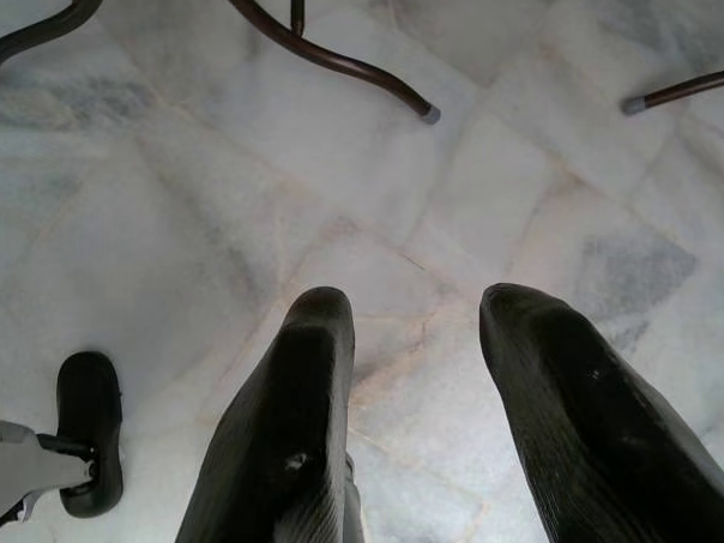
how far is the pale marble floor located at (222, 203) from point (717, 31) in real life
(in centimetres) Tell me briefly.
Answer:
Looks like 91.5 centimeters.
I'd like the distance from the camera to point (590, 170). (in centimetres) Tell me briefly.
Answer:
About 73.0 centimeters.
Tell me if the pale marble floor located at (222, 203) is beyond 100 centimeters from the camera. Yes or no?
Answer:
no
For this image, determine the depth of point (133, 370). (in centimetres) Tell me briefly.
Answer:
Looks like 61.9 centimeters.
